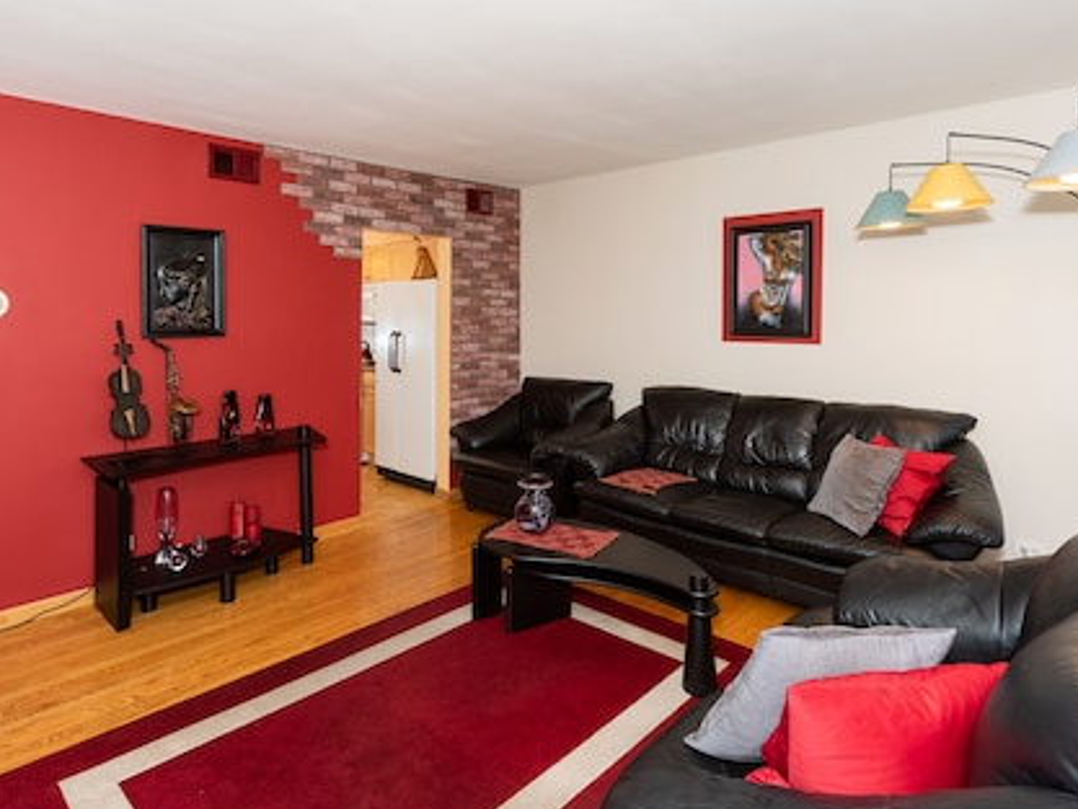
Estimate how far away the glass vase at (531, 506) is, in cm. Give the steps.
Edges: (535, 471), (532, 533)
Physical size ≈ 28.4 cm
Size in the image = √((535 - 532)² + (533 - 471)²) = 62 px
Focal length ≈ 710 px
Distance = focal length × physical size / size in the image = 710 × 28.4 / 62 = 325.2 cm
